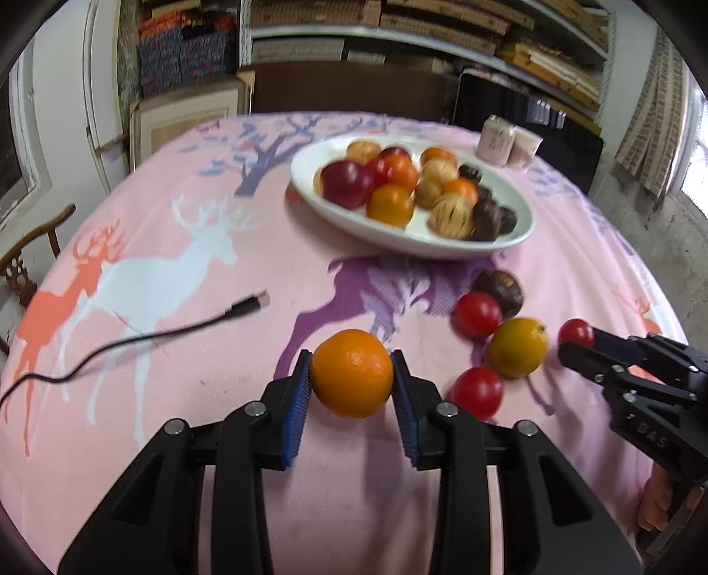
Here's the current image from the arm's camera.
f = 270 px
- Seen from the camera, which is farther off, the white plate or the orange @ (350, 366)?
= white plate
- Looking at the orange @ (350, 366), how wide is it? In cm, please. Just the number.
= 3.3
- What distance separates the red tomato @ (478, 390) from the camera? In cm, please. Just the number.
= 11.8
